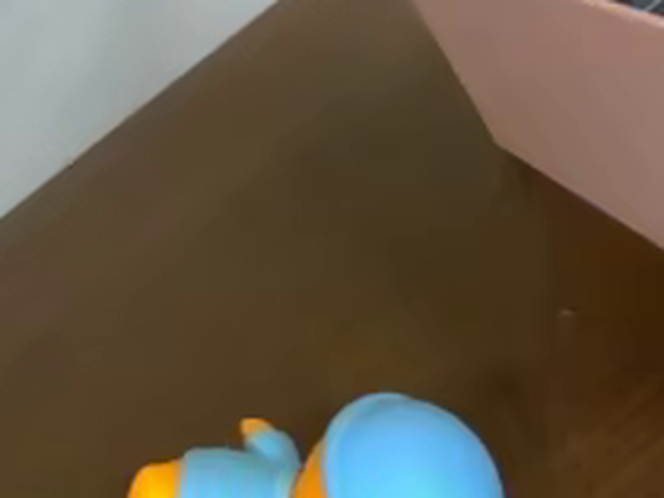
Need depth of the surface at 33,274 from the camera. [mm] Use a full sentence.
The photo places the surface at 33,274 at a depth of 542 mm.
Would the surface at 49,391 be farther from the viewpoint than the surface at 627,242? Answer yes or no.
Yes.
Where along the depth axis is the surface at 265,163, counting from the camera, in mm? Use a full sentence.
The camera depth at the surface at 265,163 is 499 mm.
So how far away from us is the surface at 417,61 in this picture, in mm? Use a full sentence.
The camera is separated from the surface at 417,61 by 496 mm.
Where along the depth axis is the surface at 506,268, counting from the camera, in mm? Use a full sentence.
The surface at 506,268 has a depth from the camera of 368 mm.
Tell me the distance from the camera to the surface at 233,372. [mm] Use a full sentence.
Seen from the camera, the surface at 233,372 lies at a depth of 399 mm.
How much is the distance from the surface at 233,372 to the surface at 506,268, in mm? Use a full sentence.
A string stretched from the surface at 233,372 to the surface at 506,268 would measure 107 mm.
